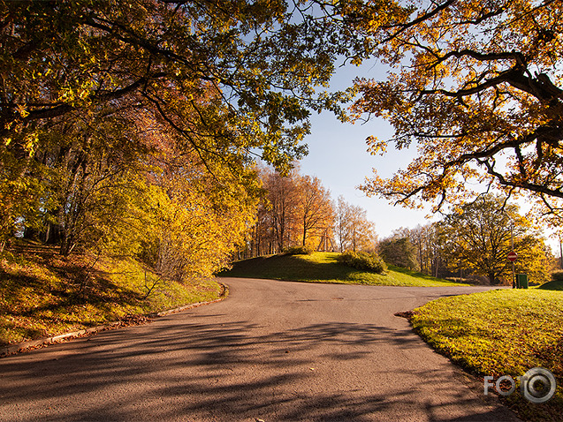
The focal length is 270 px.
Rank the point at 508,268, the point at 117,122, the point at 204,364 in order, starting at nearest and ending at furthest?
the point at 204,364 → the point at 117,122 → the point at 508,268

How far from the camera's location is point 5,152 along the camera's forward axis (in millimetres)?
4739

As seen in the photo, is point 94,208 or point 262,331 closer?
point 262,331

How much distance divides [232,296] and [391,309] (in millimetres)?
7147

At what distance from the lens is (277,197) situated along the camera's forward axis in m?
36.0

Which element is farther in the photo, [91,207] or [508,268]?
[508,268]

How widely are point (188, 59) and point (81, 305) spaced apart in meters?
6.53

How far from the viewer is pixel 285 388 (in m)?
3.59

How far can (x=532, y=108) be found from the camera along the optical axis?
17.3ft

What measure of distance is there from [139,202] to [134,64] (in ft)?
12.0

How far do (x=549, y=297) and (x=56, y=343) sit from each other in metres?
16.1

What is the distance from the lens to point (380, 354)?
5008 mm

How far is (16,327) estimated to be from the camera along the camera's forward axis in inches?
214

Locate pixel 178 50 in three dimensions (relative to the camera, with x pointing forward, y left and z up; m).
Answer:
(5.22, 1.93, 3.04)

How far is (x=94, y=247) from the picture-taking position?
25.0 feet

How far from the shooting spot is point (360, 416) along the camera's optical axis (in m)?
3.00

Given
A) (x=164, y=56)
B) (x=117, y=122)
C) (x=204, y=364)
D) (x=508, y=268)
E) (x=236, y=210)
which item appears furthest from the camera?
(x=508, y=268)

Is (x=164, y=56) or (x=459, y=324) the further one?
(x=459, y=324)

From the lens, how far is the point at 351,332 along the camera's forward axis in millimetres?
6507

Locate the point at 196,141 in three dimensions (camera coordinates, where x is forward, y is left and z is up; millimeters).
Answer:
(8381, 2568, 2120)

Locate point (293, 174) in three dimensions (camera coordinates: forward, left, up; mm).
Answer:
(36552, -1794, 4974)

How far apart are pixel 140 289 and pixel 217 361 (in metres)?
6.60

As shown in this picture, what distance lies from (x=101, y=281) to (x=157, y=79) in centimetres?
644
